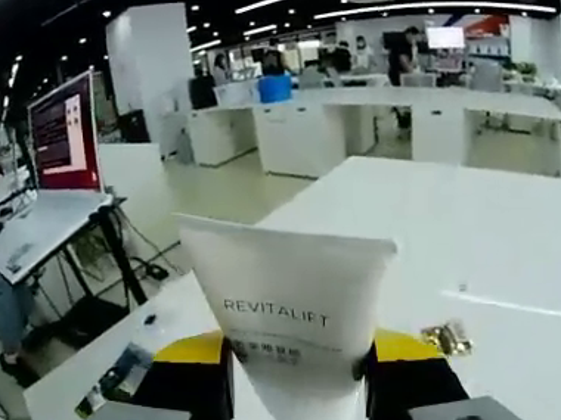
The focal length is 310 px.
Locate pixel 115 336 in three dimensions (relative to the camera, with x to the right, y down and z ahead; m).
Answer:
(-0.285, 0.220, 0.453)

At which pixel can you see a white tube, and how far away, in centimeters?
(288, 310), 7.9 centimeters

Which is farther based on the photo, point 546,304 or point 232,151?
point 232,151

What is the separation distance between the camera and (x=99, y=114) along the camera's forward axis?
4.608 meters

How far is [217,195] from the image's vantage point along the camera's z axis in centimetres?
298.9

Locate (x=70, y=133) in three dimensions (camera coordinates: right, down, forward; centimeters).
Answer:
(-42.8, -14.9, 51.3)

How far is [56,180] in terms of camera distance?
1.904 ft

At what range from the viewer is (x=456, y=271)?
46.8 centimetres

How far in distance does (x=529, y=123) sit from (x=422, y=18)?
2.678 metres

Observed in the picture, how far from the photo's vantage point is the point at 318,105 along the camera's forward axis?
2.606 meters

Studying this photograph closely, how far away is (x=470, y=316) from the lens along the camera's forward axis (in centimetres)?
37.6

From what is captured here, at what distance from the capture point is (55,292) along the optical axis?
4.755 ft

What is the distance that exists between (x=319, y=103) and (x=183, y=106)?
2137mm

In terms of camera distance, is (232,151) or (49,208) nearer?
(49,208)

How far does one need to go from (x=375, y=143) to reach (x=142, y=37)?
11.931ft

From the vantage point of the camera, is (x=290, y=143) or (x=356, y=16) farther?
(x=356, y=16)

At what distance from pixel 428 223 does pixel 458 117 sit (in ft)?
5.529

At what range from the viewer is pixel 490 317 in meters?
0.361
